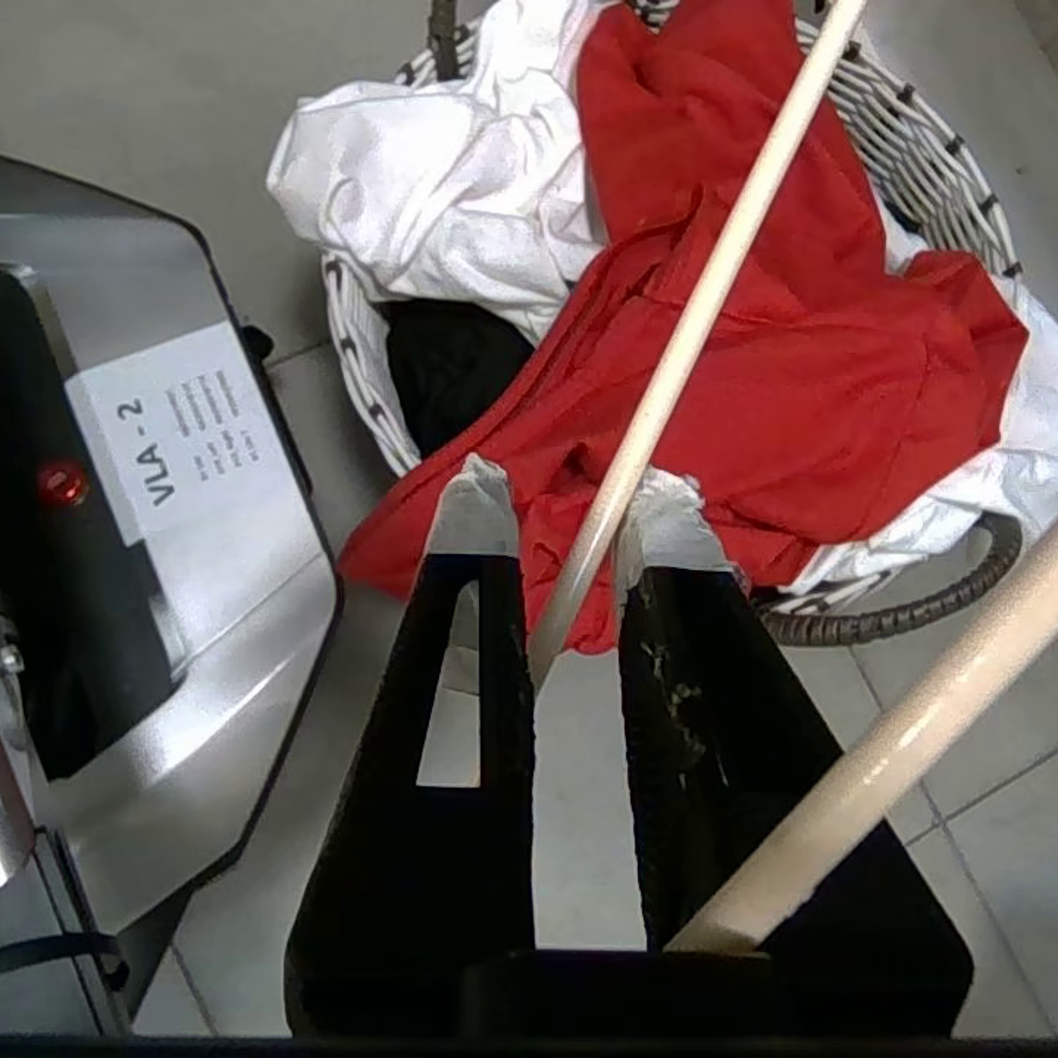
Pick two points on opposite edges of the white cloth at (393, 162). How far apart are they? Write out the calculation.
Real span ≈ 15.6 cm
Edges: (273, 156), (583, 173)
Span in the image = √((583 − 273)² + (173 − 156)²) = 310 px
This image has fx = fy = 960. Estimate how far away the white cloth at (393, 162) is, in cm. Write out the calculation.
Distance from the camera = focal length × real span ÷ span in the image = 960 × 15.6 ÷ 310 = 48.3 cm
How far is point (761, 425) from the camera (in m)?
0.405
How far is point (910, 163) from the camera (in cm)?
54.3
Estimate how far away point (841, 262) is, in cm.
45.4
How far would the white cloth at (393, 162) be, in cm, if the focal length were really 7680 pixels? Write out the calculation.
Distance from the camera = focal length × real span ÷ span in the image = 7680 × 15.6 ÷ 310 = 386.5 cm
